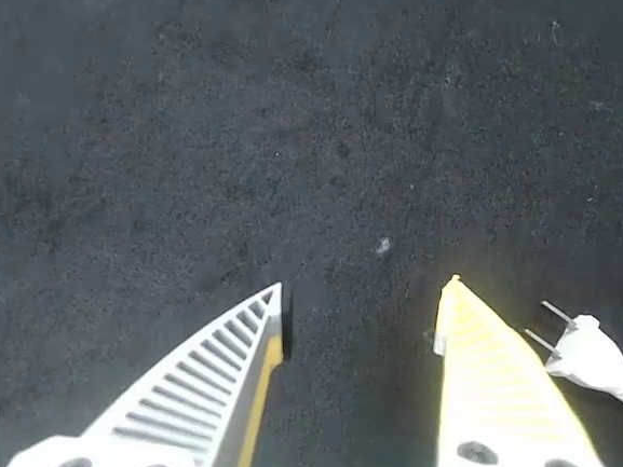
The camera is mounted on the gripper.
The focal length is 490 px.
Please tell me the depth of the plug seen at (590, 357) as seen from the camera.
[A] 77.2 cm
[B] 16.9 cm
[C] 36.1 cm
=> [B]
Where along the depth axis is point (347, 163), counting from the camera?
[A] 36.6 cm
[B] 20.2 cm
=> [B]
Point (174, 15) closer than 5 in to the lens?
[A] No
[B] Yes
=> [A]
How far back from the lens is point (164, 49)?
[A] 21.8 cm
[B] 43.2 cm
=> [A]
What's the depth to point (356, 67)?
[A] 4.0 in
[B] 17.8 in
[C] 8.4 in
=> [C]
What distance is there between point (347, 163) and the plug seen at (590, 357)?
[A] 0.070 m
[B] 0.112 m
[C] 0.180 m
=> [B]
